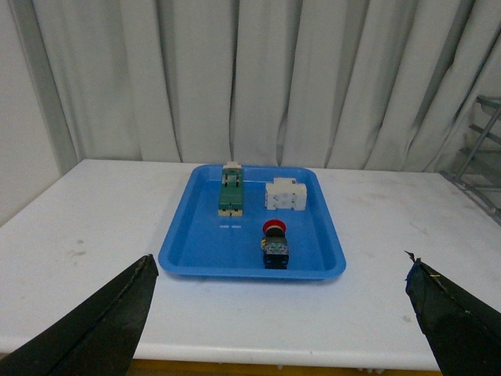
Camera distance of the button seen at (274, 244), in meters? 0.458 m
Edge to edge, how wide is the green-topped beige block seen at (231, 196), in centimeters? 4.3 cm
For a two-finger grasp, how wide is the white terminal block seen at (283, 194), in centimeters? 7.5 cm
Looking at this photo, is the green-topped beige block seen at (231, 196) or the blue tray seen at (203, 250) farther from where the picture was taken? the green-topped beige block
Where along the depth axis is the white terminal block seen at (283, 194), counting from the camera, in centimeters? 57.7 cm
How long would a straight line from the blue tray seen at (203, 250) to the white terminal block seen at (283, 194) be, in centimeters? 18.1 cm
